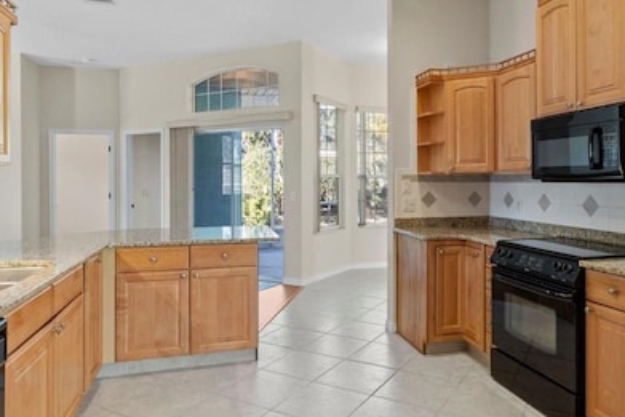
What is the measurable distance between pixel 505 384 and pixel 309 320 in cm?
205

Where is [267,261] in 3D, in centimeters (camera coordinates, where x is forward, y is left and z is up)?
(806, 70, -85)

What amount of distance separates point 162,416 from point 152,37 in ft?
14.5

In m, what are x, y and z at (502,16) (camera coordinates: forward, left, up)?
(3.86, -1.62, 1.63)

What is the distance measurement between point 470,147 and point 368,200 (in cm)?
338

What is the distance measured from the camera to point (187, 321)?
337cm

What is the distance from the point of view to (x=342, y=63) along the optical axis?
6553 millimetres

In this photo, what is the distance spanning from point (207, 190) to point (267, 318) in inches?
138

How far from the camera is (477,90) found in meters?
3.52

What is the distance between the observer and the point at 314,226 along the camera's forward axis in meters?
6.06

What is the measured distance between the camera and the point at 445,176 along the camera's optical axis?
3.96m

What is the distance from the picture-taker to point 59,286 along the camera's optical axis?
7.80 ft

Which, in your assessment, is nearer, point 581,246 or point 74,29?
point 581,246

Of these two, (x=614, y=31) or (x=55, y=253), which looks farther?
(x=55, y=253)

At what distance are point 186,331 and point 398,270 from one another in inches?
66.5

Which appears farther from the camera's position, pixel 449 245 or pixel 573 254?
pixel 449 245

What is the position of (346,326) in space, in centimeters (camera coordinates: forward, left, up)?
(428, -31, -104)

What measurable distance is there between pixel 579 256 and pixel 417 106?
1957 mm

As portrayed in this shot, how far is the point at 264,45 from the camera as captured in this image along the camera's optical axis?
19.7ft

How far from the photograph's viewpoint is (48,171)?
7.05m

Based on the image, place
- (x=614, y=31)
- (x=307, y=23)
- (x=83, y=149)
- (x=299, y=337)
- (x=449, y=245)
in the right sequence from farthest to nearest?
(x=83, y=149) > (x=307, y=23) > (x=299, y=337) > (x=449, y=245) > (x=614, y=31)

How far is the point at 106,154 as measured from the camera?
294 inches

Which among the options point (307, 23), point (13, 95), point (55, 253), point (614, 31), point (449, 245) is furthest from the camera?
point (13, 95)
